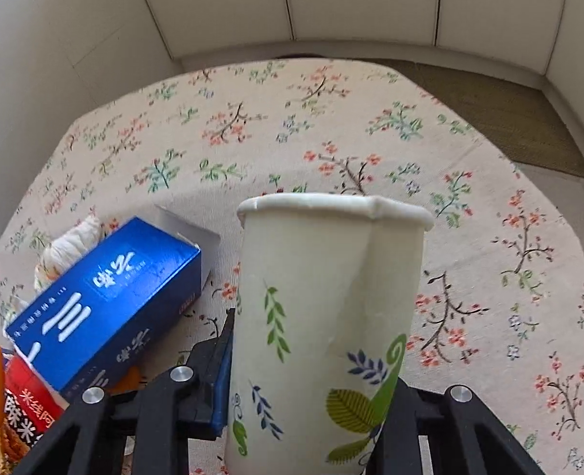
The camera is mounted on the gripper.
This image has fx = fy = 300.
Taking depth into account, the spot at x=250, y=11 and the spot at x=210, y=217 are 73.8 cm apart.
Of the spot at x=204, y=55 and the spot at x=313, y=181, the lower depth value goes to the spot at x=313, y=181.
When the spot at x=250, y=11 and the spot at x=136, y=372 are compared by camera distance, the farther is the spot at x=250, y=11.
